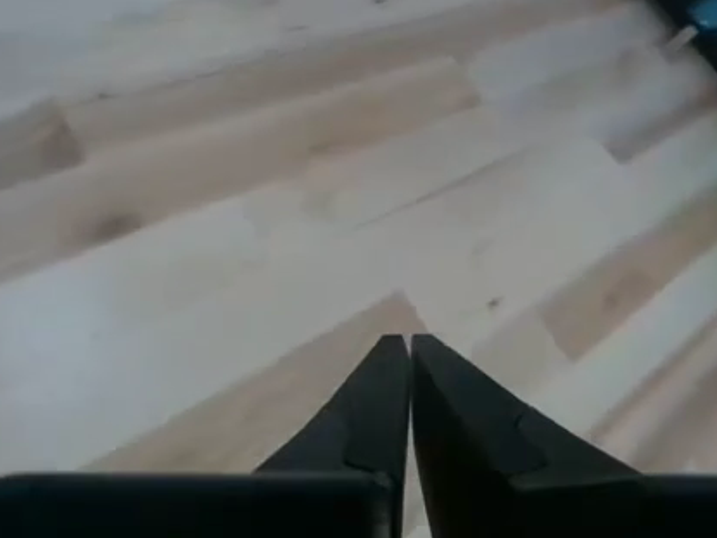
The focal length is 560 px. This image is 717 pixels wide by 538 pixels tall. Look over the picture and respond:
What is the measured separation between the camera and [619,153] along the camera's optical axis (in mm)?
437

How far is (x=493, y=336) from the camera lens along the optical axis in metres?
0.326

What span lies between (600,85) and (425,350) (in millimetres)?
445

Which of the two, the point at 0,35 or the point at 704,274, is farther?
the point at 704,274

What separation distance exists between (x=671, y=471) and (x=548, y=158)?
0.220 meters

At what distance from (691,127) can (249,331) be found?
440 millimetres

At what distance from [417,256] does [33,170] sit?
0.668 feet

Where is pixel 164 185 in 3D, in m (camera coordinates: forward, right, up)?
(0.288, -0.099, 0.043)

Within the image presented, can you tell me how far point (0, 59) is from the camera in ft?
0.923

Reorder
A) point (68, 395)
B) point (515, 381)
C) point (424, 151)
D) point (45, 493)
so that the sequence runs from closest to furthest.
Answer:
1. point (45, 493)
2. point (68, 395)
3. point (515, 381)
4. point (424, 151)

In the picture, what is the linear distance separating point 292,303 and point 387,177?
0.105 m

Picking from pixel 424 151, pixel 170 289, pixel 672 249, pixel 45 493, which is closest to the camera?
pixel 45 493

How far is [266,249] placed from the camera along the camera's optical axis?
295 mm

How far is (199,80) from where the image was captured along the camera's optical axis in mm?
321

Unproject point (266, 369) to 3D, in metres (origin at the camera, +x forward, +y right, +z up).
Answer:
(0.271, -0.044, -0.048)

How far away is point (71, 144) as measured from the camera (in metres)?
0.278

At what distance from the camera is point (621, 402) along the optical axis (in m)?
0.342

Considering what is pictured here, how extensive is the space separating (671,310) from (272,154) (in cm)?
29.4

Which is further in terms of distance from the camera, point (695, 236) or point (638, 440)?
point (695, 236)

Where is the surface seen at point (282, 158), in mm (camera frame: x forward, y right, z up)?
(321, -43, 63)

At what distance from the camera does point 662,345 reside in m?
0.373

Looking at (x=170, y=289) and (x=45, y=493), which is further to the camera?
(x=170, y=289)

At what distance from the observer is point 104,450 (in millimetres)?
234
